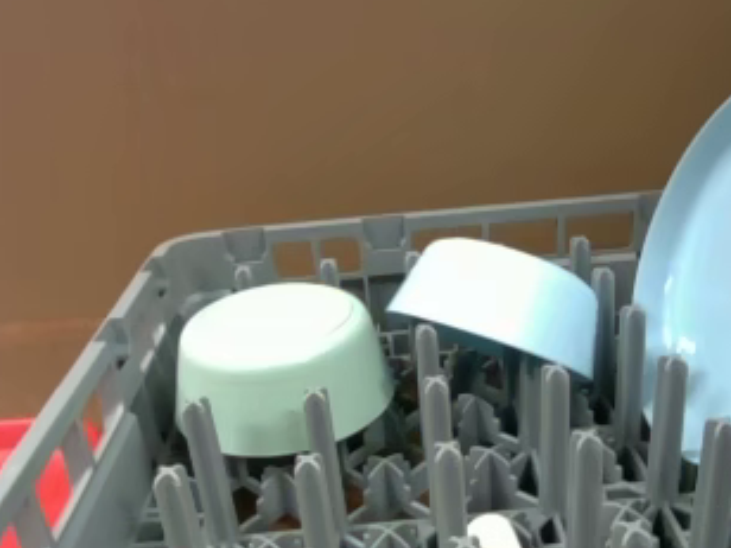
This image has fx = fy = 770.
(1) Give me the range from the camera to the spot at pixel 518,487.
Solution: About 38.4 centimeters.
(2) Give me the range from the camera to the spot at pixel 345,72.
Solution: About 58.3 centimeters.
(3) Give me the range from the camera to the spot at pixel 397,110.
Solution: About 58.9 centimeters.
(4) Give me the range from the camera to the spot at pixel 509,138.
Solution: About 58.9 centimeters.
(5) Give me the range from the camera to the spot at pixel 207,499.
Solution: About 35.1 centimeters.
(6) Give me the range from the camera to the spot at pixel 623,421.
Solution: About 40.2 centimeters.
